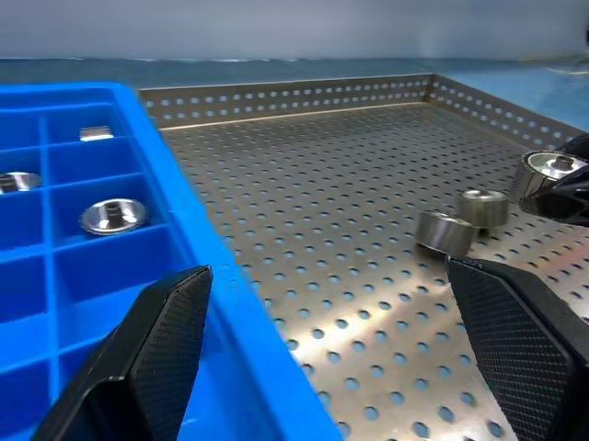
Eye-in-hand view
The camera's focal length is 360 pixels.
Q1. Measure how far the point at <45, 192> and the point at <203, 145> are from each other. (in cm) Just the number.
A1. 17.3

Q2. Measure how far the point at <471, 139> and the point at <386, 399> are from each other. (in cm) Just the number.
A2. 38.0

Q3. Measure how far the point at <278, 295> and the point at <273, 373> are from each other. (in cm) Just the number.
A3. 10.5

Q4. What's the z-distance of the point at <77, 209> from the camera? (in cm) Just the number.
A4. 21.0

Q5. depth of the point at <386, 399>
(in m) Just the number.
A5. 0.164

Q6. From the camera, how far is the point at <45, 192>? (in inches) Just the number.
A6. 7.7

